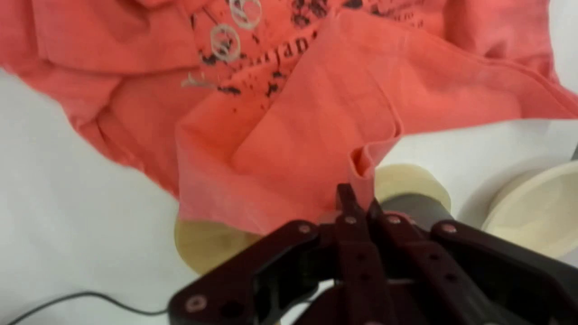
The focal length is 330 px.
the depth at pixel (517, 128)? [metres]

Estimated at 0.339 m.

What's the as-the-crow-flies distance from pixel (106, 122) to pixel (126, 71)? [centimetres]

About 5.2 cm, straight-line.

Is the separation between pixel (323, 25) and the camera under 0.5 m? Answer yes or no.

Yes

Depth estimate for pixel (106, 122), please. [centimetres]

25.5 cm, roughly.

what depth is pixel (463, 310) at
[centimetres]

Approximately 7.4 cm.

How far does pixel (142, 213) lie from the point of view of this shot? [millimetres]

Looks like 313 mm.

